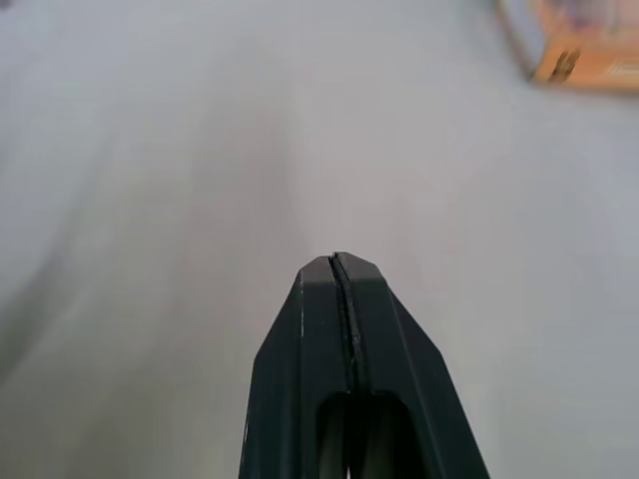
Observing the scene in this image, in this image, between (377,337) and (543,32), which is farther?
(543,32)

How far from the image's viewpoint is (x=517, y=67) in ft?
0.950

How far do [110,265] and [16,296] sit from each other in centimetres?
3.6

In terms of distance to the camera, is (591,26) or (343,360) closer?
(343,360)

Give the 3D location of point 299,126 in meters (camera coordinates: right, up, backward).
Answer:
(-0.009, 0.066, -0.231)

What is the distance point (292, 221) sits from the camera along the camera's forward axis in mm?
185

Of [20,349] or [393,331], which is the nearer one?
[393,331]

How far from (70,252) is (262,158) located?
10.1 cm

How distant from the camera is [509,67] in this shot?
0.289 m

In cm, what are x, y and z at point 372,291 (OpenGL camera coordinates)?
(1.1, -1.0, -7.2)

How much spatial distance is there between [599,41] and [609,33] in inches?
0.61

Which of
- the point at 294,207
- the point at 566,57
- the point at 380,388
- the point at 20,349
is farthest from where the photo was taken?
the point at 566,57

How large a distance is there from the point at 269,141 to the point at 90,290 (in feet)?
0.388

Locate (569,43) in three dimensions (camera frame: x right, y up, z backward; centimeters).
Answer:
(17.2, 13.1, -26.2)

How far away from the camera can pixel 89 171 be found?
0.653ft

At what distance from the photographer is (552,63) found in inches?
10.46

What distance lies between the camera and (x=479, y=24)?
33.1 cm

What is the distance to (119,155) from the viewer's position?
0.208 m

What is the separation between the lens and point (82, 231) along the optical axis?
0.176m

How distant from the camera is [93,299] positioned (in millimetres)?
155

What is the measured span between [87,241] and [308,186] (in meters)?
0.105

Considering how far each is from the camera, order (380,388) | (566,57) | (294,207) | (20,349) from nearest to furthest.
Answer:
1. (380,388)
2. (20,349)
3. (294,207)
4. (566,57)
